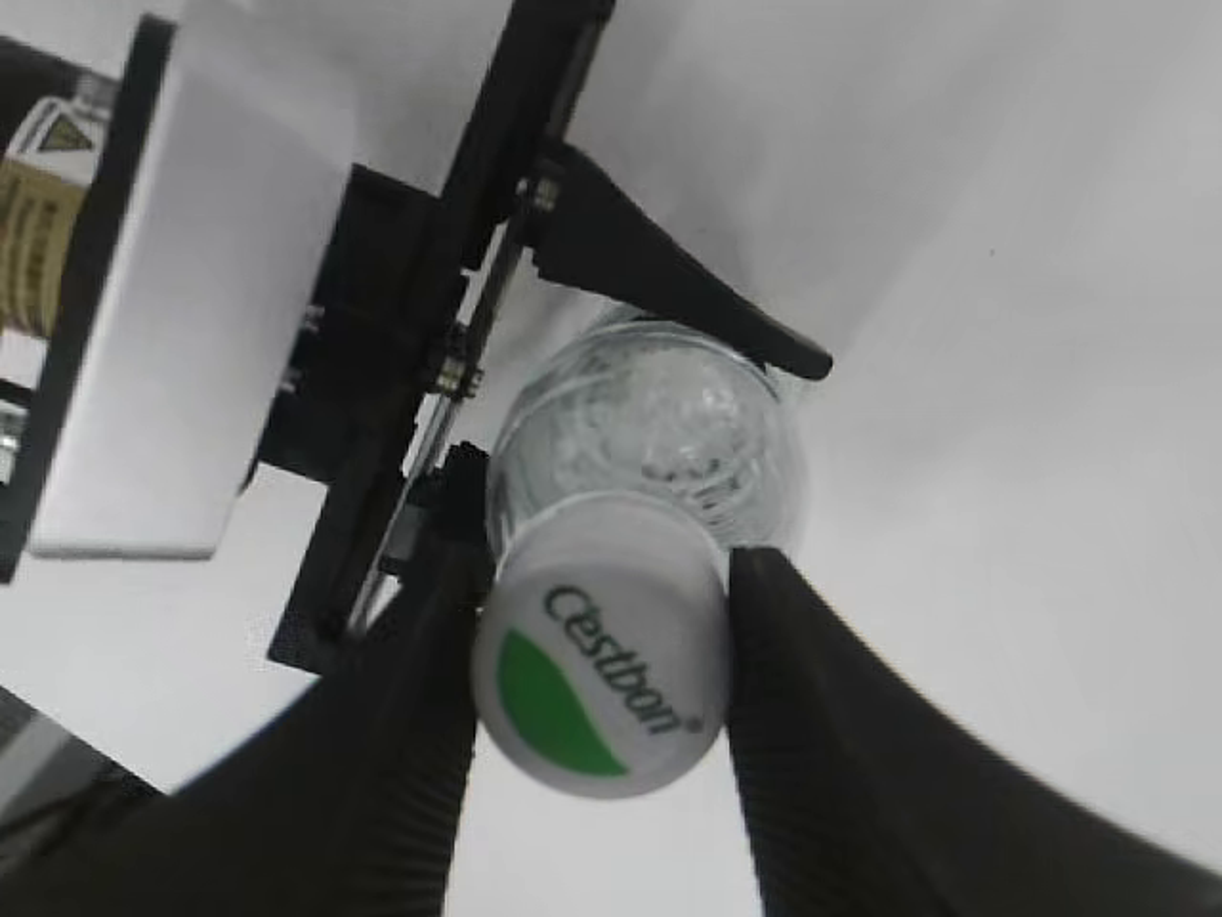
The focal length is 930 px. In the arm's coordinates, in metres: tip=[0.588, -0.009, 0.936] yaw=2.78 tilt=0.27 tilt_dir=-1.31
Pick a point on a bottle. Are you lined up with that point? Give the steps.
Bottle: pixel (625, 644)
Spot straight below the gripper: (606, 620)
Error right in the picture: about 0.005 m
Error up in the picture: about 0.005 m, after correcting for the viewing angle (in raw pixels, the point is below the landing spot)
Picture right, in the arm's axes = (cos(yaw), sin(yaw)) = (cos(2.78), sin(2.78)) = (-0.935, 0.354)
Picture up, in the arm's axes = (-sin(yaw), cos(yaw)) = (-0.354, -0.935)
Move = error right * picture right + error up * picture up = 0.005 * (-0.935, 0.354) + 0.005 * (-0.354, -0.935) = (-0.006, -0.003) m
New position = tip + move = (0.588, -0.009) + (-0.006, -0.003) = (0.582, -0.012) m
Length of the move = sqrt((-0.006)^2 + (-0.003)^2) = 0.007 m
Lined up (within 0.02 m)? 0.007 < 0.02, so yes
